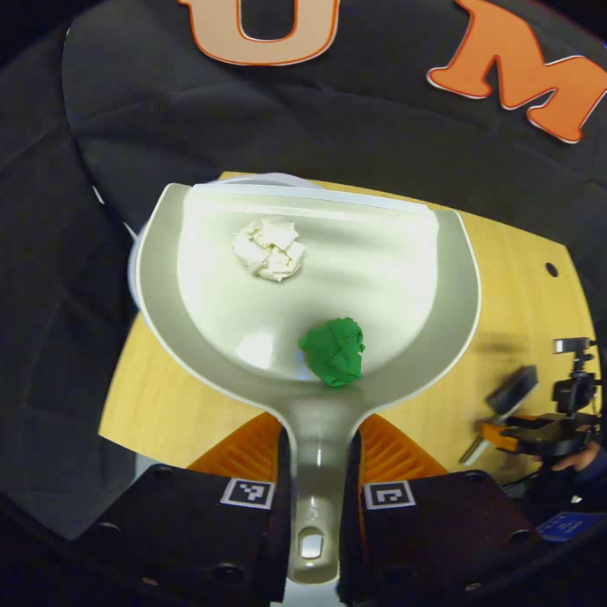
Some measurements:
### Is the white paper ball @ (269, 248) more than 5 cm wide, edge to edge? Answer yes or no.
no

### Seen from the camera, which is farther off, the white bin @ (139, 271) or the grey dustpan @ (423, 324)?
the grey dustpan

